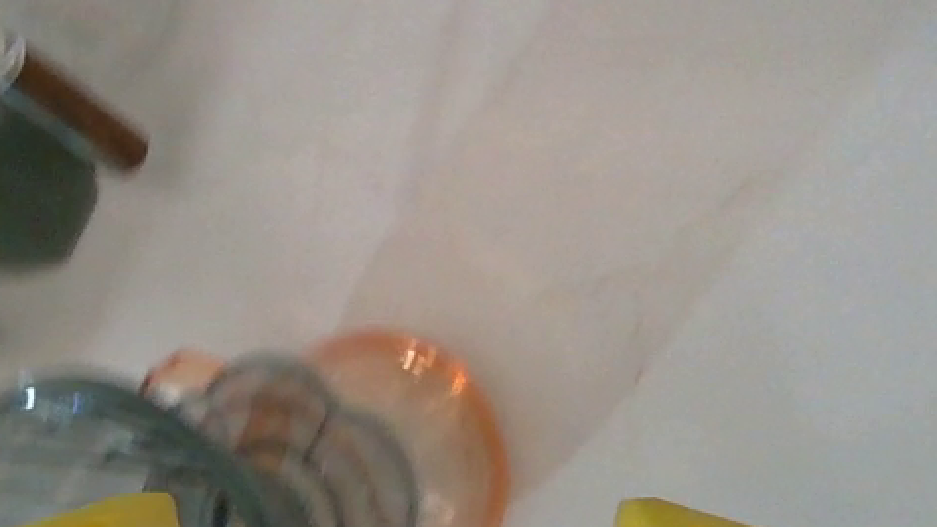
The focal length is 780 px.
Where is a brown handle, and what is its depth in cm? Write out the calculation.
Pixel: (119, 143)
Edge pixels: (23, 68), (140, 161)
Apparent span = sqrt((140 - 23)**2 + (161 - 68)**2) = 149 px
Physical span ~ 5.6 cm
Distance from the camera = focal length * physical span / apparent span = 780 * 5.6 / 149 = 29.3 cm
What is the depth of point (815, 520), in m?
0.247
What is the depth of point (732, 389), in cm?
25.8
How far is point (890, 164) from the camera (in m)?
0.242
